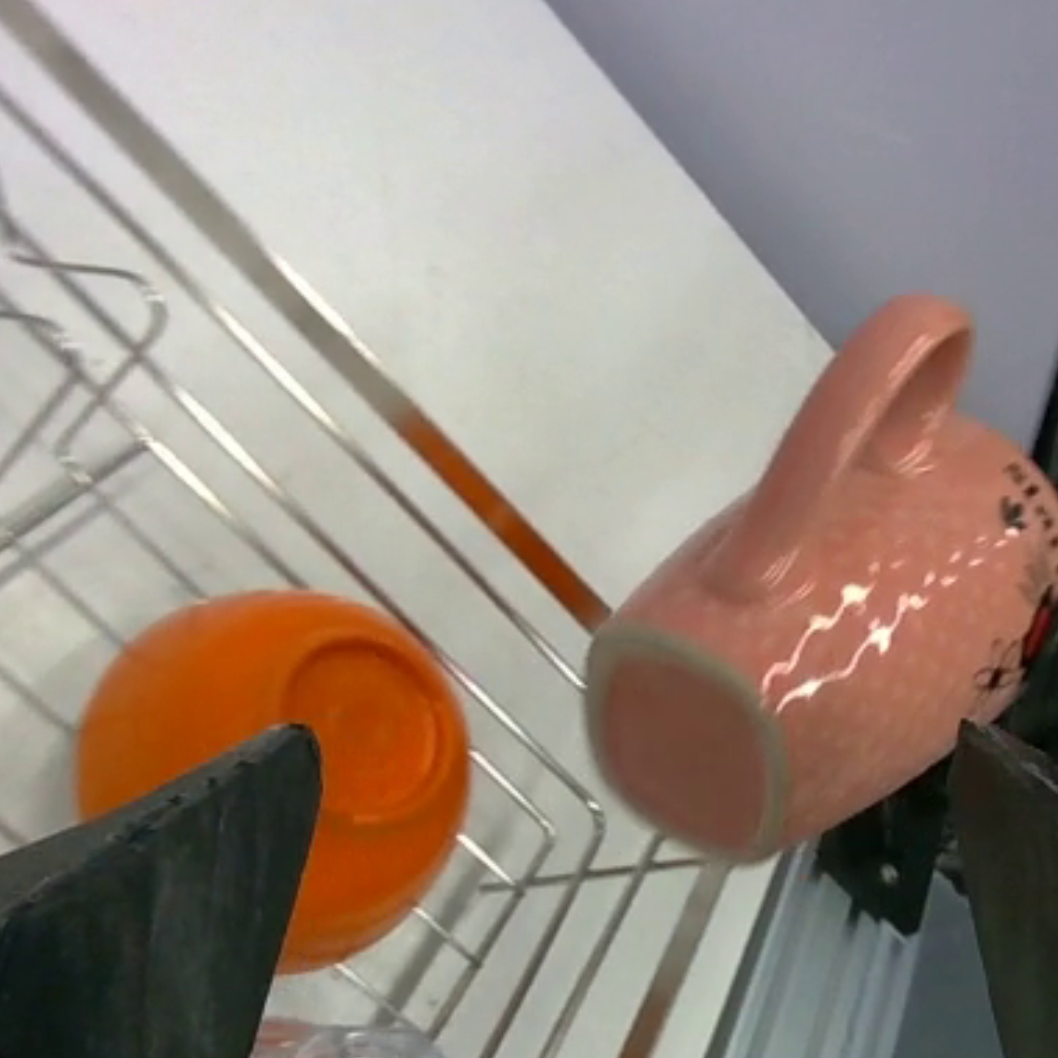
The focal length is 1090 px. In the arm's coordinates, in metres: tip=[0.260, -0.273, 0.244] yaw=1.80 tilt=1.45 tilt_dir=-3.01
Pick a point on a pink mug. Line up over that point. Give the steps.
Pink mug: pixel (797, 664)
Where the gripper would land: (104, 1051)
Gap right in the picture ≈ 0.028 m
Gap up in the picture ≈ 0.027 m
Picture right, in the arm's axes = (cos(yaw), sin(yaw)) = (cos(1.80), sin(1.80)) = (-0.227, 0.974)
Picture up, in the arm's axes = (-sin(yaw), cos(yaw)) = (-0.974, -0.227)
Move = gap right · picture right + gap up · picture up = 0.028 · (-0.227, 0.974) + 0.027 · (-0.974, -0.227) = (-0.033, 0.021) m
New position = tip + move = (0.260, -0.273) + (-0.033, 0.021) = (0.227, -0.252) m
Length of the move = √((-0.033)² + 0.021²) = 0.039 m
Lined up to begin with (within 0.02 m)? 0.039 ≥ 0.02, so no
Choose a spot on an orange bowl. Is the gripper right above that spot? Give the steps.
Orange bowl: pixel (229, 669)
Where the gripper would land: (104, 1051)
Gap right in the picture ≈ -0.012 m (as if seen from straight overhead; perspective puts the point's pixel right of the landing spot)
Gap up in the picture ≈ 0.086 m
Picture right, in the arm's axes = (cos(yaw), sin(yaw)) = (cos(1.80), sin(1.80)) = (-0.227, 0.974)
Picture up, in the arm's axes = (-sin(yaw), cos(yaw)) = (-0.974, -0.227)
Move = gap right · picture right + gap up · picture up = -0.012 · (-0.227, 0.974) + 0.086 · (-0.974, -0.227) = (-0.081, -0.031) m
New position = tip + move = (0.260, -0.273) + (-0.081, -0.031) = (0.179, -0.304) m
Length of the move = √((-0.081)² + (-0.031)²) = 0.087 m
Lined up (within 0.02 m)? 0.087 ≥ 0.02, so no
